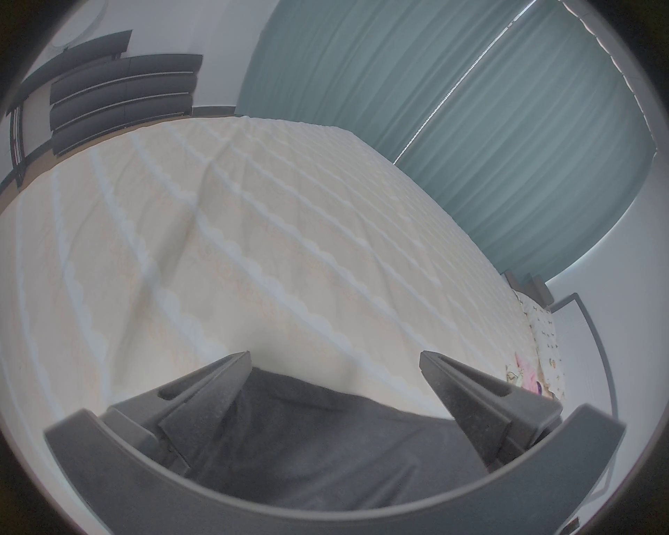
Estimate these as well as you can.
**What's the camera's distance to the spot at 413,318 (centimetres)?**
The depth is 24.6 centimetres.

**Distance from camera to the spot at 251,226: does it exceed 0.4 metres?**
No.

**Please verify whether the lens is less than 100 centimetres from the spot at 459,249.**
Yes.

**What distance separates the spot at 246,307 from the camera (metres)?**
Roughly 0.147 metres.

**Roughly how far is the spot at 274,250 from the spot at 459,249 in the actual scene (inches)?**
Roughly 27.1 inches.

